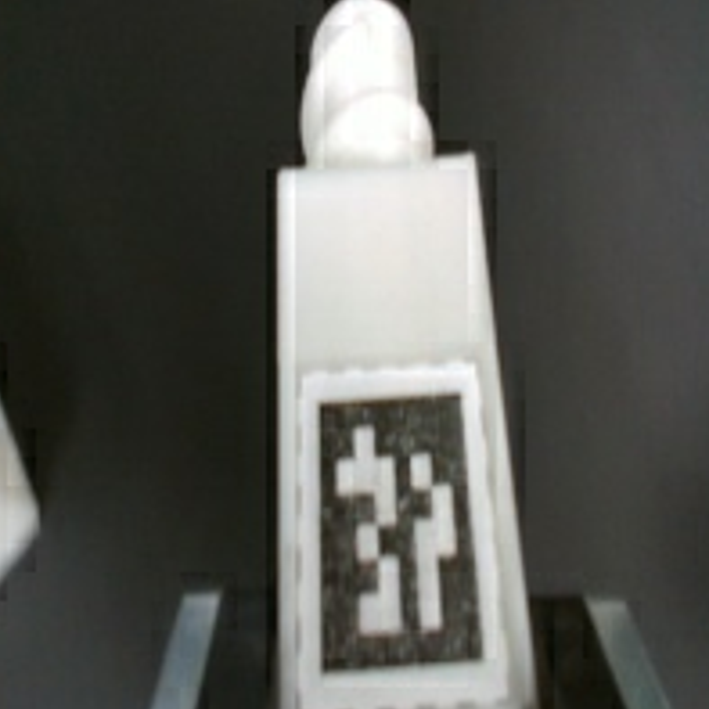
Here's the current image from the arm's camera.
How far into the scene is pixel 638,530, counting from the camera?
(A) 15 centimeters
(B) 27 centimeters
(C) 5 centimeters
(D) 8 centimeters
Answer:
A
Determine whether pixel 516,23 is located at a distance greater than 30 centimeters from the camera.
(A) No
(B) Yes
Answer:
A
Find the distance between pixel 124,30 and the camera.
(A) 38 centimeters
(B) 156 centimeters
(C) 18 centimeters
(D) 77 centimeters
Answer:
C
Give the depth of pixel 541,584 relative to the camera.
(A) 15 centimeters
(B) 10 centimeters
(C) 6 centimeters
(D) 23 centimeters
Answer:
A
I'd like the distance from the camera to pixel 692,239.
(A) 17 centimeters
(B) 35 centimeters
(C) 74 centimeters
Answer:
A
